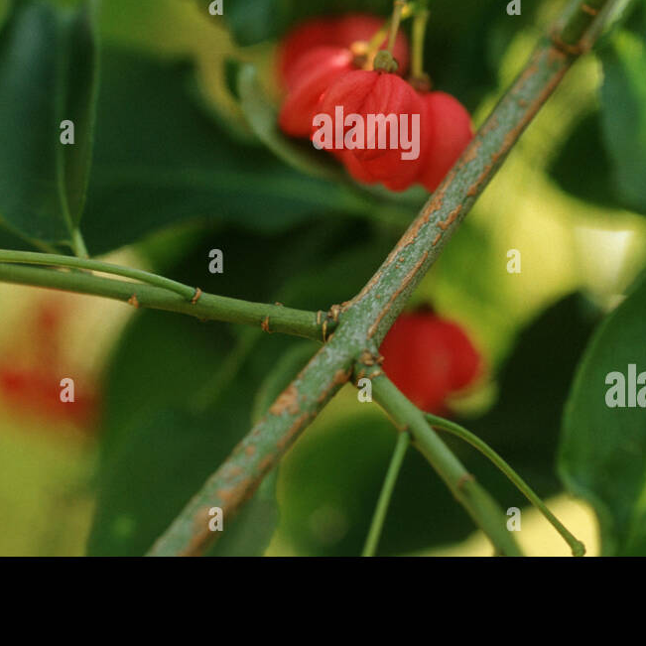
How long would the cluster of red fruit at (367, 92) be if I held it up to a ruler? approximately 0.8 inches
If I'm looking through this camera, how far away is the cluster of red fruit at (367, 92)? approximately 6.2 inches
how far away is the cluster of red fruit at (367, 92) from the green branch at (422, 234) approximately 0.7 inches
